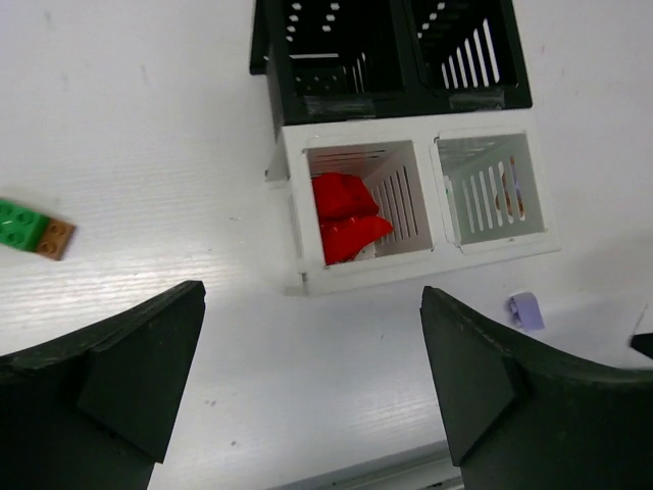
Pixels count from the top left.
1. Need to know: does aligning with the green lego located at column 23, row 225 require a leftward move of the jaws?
Yes
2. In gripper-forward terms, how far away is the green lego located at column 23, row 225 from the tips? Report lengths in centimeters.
Roughly 11.7 centimeters ahead of the tips.
